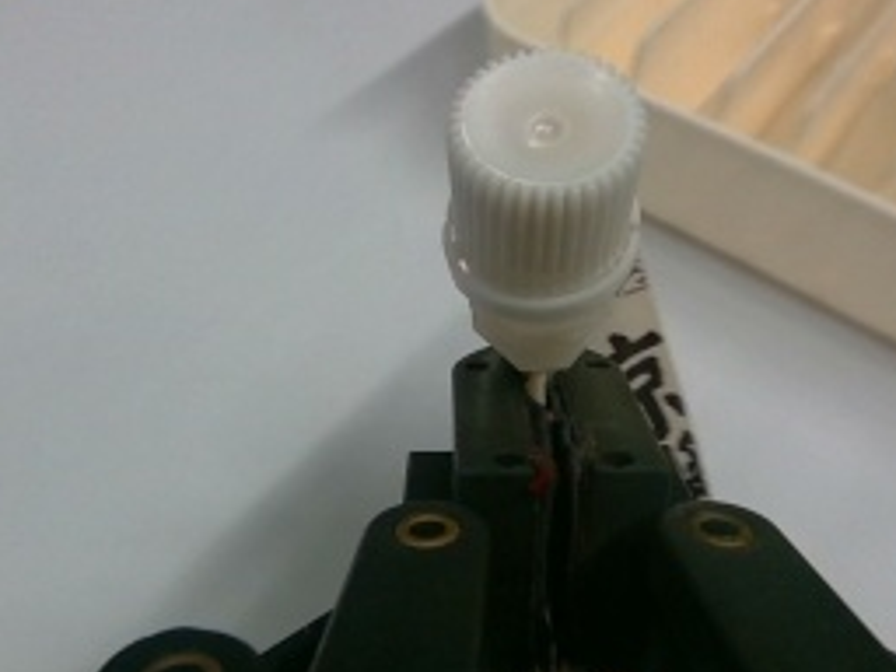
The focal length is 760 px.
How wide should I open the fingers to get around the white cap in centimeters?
around 2.0 centimetres

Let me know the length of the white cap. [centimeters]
around 3.8 centimetres

